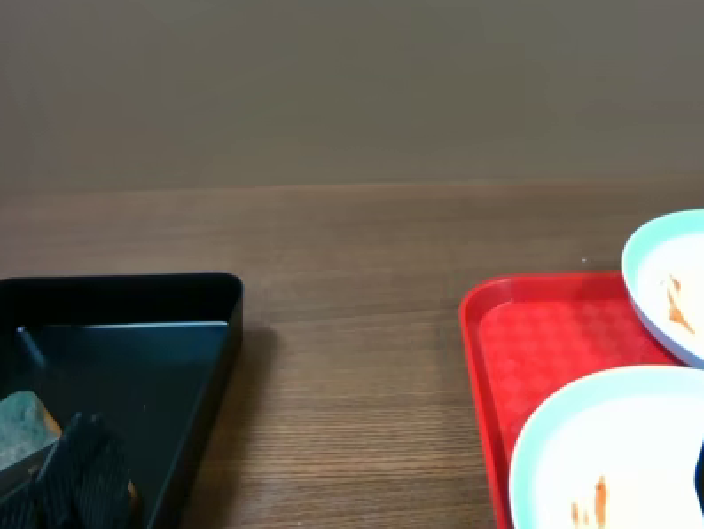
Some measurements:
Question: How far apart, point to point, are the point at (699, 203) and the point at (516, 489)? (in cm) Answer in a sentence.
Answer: A straight line from the point at (699, 203) to the point at (516, 489) would be 41.6 cm long.

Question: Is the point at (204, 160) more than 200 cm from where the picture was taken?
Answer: nope

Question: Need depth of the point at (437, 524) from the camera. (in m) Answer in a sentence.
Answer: Looking through the camera, the point at (437, 524) is about 0.272 m away.

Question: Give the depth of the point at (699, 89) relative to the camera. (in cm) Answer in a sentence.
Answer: In camera coordinates, the point at (699, 89) has a depth of 55.0 cm.

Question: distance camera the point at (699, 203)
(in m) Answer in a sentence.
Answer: The point at (699, 203) appears at a camera distance of 0.535 m.

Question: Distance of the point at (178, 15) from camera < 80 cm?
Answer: yep

